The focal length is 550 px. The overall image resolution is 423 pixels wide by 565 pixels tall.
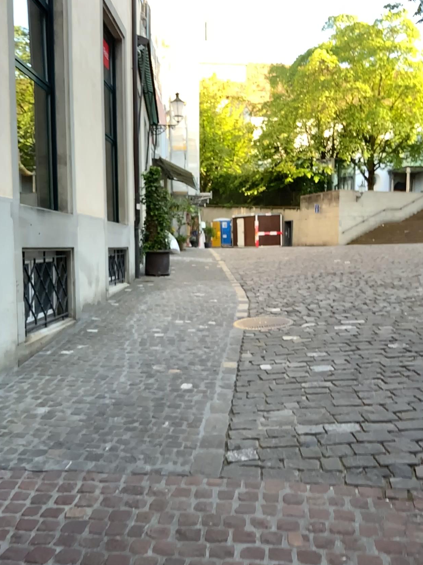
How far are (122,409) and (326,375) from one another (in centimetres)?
162

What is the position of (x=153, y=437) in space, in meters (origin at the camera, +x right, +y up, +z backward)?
(-0.35, -0.92, -3.25)

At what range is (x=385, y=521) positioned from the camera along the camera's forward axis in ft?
7.71

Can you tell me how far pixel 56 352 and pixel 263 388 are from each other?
2012 mm

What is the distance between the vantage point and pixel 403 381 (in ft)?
13.5

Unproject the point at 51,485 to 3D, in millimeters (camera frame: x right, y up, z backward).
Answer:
(-788, -1001, -2691)

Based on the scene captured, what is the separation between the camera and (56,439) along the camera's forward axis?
10.5 feet

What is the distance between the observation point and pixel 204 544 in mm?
2206

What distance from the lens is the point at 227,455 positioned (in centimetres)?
301

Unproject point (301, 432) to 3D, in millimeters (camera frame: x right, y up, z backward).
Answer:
(545, -907, -3295)

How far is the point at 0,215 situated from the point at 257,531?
3.13 meters

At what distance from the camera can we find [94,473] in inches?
111

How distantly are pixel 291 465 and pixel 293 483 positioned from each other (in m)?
0.19

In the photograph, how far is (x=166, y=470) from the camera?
284 cm

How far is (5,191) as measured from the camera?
4277 millimetres

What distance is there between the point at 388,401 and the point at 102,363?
236cm

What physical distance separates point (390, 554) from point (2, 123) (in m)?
3.82

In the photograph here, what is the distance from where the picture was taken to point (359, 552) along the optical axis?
2139 millimetres
